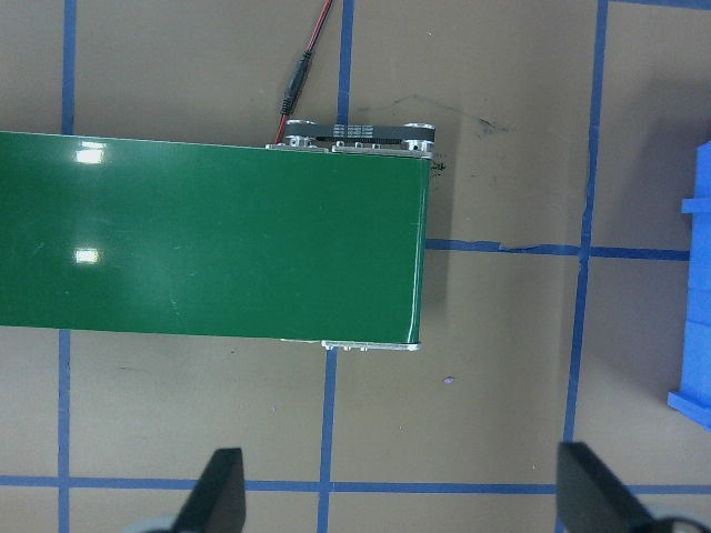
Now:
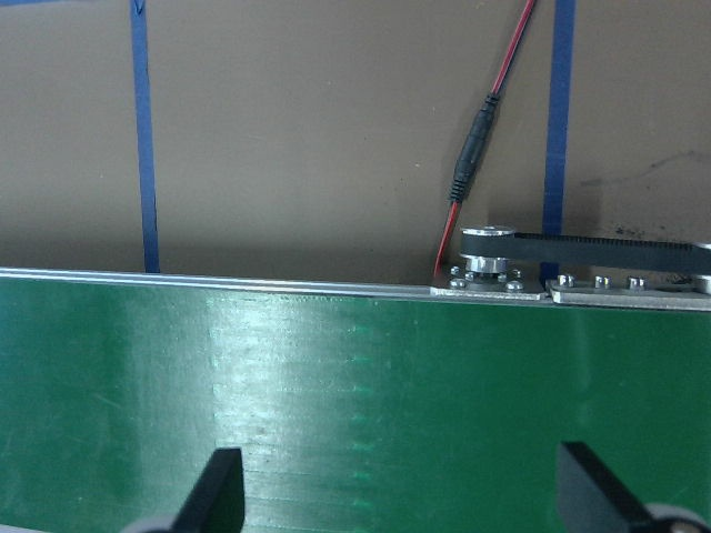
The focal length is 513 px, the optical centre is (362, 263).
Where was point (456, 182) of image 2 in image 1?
[285, 101]
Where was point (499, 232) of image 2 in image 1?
[307, 121]
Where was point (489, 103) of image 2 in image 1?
[305, 56]
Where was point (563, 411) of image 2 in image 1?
[338, 215]
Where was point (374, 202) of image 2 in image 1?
[234, 113]
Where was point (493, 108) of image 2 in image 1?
[307, 59]
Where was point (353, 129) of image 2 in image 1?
[221, 65]
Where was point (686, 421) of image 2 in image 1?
[399, 218]
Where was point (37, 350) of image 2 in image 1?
out of view
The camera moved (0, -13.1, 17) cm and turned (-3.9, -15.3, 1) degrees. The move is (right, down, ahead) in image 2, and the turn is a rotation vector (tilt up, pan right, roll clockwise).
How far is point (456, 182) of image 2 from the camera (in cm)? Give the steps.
Match in image 1: (285, 101)
Lens distortion: small
With the camera's turn undone = (285, 101) rotated by (3.9, 15.3, -1) degrees = (420, 63)
Shift in y = 63 - 182 = -119 px
Pixels from centre = 63 - 263 = -200 px
Depth = (focal length · move down - pixels from centre · move ahead) / shift = (513 · (-13.1) - (-200) · 17) / (-119) = (-6720.3 - (-3400)) / (-119) = -3320.3 / (-119) = 27.9 cm
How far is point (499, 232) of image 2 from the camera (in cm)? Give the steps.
Match in image 1: (307, 121)
Lens distortion: small
With the camera's turn undone = (307, 121) rotated by (3.9, 15.3, -1) degrees = (442, 81)
Shift in y = 81 - 232 = -151 px
Pixels from centre = 81 - 263 = -182 px
Depth = (focal length · move down - pixels from centre · move ahead) / shift = (513 · (-13.1) - (-182) · 17) / (-151) = (-6720.3 - (-3094)) / (-151) = -3626.3 / (-151) = 24.0 cm
